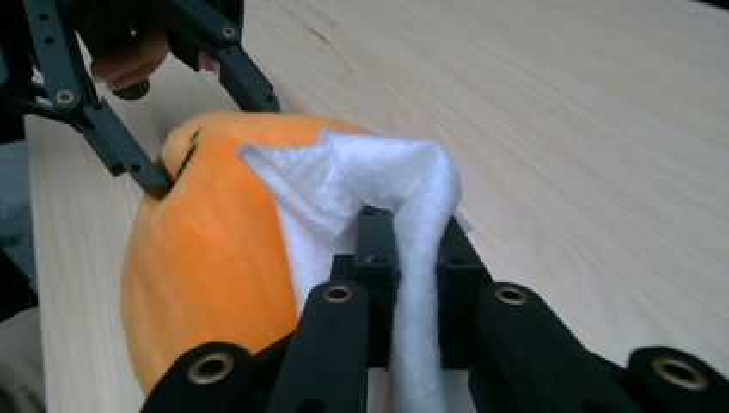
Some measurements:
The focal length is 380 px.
### Do you think pixel column 394, row 357 or pixel column 26, row 358 is closer to the camera?
pixel column 394, row 357

### I want to know how far pixel column 540, row 73 is from the camera.
around 312 mm

### Tell me: pixel column 382, row 288 or pixel column 270, row 109, which is nearer the camera?
pixel column 382, row 288

### does pixel column 26, row 363 exceed 200 mm in distance from the camera
yes

